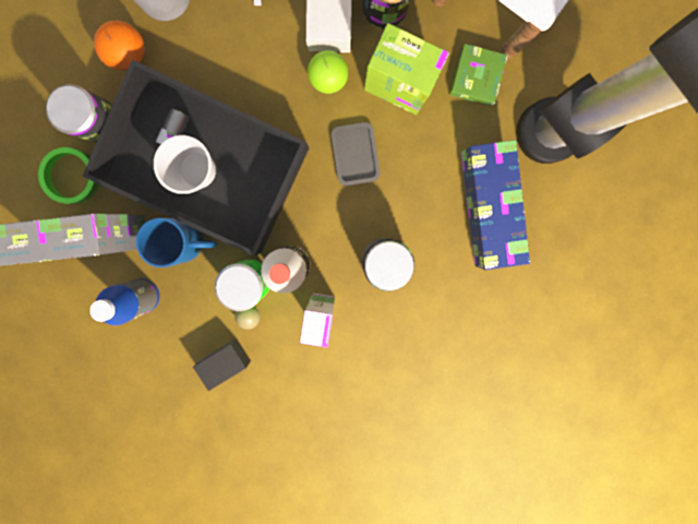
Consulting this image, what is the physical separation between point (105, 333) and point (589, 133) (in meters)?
0.847

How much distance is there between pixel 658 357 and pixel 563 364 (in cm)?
16.9

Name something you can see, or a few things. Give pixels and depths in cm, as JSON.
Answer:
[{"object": "mug", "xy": [168, 242], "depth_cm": 95.7}, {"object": "ball", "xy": [248, 318], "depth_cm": 92.9}, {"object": "box", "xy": [221, 364], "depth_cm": 92.7}, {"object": "can", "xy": [241, 285], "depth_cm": 85.7}]

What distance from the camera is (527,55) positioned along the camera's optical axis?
941 mm

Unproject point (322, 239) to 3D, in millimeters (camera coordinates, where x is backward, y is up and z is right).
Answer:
(-962, 39, -47)

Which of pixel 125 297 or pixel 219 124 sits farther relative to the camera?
pixel 219 124

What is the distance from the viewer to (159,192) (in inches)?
37.47

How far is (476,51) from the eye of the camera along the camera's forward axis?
0.914 metres

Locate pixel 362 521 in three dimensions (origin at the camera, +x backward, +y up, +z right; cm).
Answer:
(-100.1, -46.9, 2.5)

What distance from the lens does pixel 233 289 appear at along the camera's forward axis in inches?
33.76

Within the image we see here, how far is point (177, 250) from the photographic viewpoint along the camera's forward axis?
95.8 centimetres

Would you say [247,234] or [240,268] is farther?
[247,234]

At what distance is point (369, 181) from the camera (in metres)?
0.943

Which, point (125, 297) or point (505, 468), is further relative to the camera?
point (505, 468)

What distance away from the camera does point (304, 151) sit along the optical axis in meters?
0.908

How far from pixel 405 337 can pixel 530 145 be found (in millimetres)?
389

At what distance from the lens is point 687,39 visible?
1.622 feet

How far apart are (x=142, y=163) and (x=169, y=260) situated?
174 millimetres
